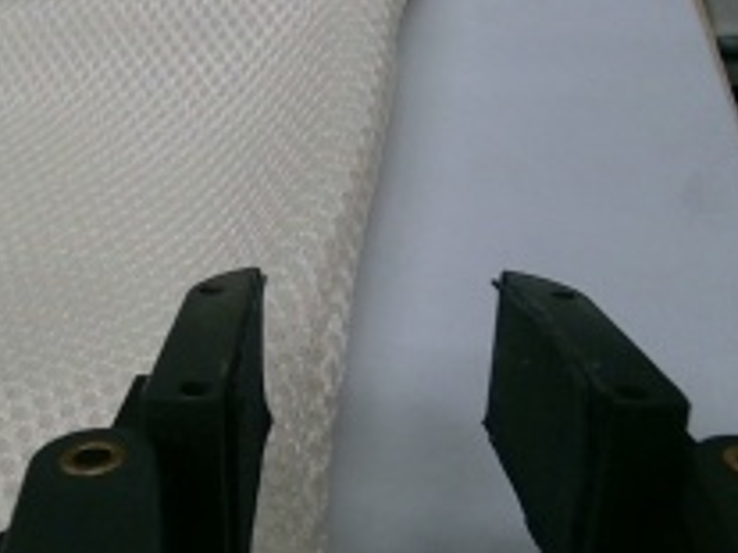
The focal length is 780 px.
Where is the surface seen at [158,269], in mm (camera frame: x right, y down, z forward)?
(-45, -1, 162)

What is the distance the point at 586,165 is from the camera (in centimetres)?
17.9

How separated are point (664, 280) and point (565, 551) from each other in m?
0.090

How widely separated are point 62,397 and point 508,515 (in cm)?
7.7

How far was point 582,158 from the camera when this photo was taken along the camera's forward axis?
181 mm

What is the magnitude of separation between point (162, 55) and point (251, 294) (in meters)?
0.126

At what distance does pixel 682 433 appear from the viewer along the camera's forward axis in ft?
0.245

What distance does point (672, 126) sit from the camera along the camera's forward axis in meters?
0.186

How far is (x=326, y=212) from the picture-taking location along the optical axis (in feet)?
0.516

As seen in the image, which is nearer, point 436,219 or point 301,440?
point 301,440

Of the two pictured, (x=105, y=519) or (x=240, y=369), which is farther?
(x=240, y=369)

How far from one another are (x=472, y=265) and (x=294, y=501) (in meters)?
0.065

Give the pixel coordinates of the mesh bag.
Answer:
(1, 237)

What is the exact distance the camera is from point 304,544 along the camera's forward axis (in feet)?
0.379

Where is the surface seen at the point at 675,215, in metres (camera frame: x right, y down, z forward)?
(0.064, -0.013, 0.168)

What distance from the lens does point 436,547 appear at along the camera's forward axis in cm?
12.4

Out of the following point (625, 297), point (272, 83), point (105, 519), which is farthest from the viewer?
point (272, 83)

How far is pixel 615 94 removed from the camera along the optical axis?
0.639ft
